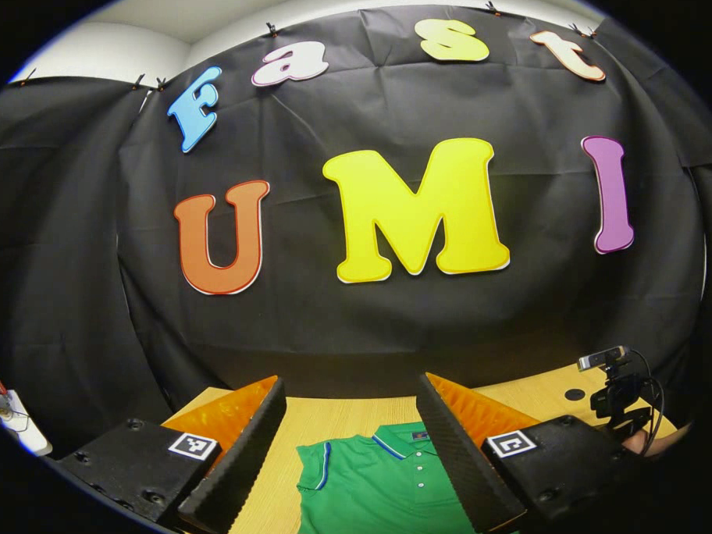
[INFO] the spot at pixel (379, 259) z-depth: 455 mm
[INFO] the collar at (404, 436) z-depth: 369 mm
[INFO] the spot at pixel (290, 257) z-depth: 489 mm
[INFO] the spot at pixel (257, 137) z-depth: 497 mm
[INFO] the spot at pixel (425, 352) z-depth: 458 mm
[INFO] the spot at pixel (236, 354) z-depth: 518 mm
